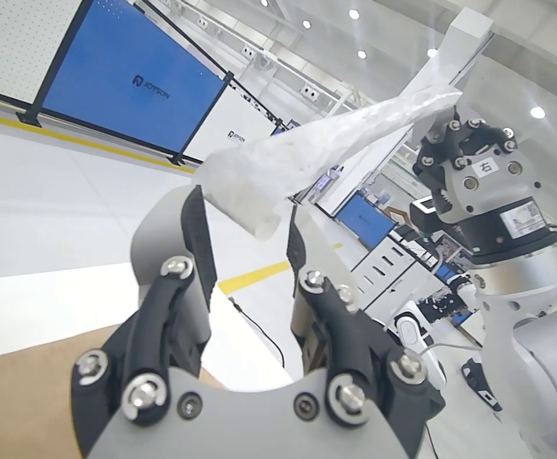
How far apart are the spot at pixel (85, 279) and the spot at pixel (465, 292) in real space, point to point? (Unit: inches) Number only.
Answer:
82.9
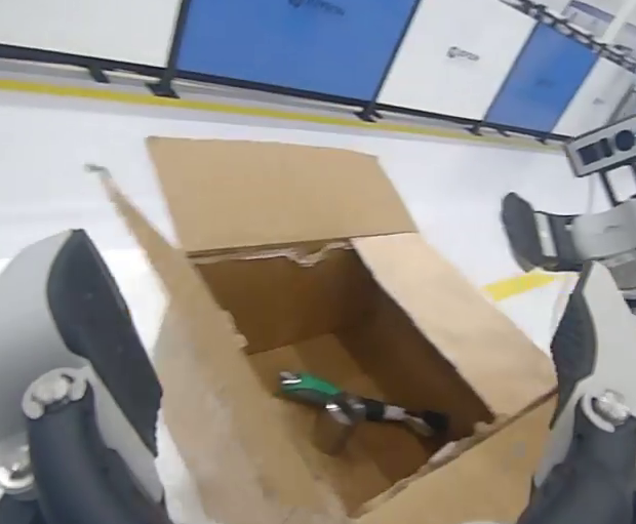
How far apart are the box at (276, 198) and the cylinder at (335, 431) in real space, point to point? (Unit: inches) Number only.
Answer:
9.1
